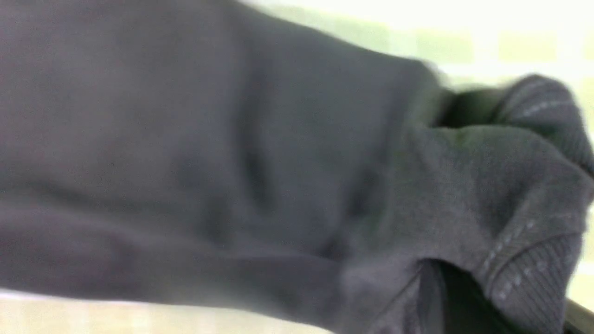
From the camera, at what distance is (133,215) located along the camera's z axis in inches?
10.84

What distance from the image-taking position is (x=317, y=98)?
25.7 cm

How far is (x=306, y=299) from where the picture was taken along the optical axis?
10.45 inches

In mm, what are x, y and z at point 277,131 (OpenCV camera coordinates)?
(-17, -27, 258)

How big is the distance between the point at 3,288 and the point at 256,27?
25.5 centimetres

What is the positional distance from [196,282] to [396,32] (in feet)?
0.680

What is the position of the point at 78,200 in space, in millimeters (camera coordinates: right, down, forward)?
(-148, 17, 276)

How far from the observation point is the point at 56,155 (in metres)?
0.273

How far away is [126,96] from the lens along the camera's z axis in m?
0.262

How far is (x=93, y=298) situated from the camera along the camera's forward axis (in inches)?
11.94

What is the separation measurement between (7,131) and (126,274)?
0.121 metres

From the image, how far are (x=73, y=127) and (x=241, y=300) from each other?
156mm

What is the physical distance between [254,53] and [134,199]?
0.400 feet

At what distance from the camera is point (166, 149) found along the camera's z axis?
0.265m

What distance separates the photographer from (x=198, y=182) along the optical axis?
0.268 metres

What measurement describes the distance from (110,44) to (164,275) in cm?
15.2

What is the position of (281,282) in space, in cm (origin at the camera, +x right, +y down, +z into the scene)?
(-1.5, 6.9, 26.9)

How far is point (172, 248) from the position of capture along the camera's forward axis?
10.82 inches
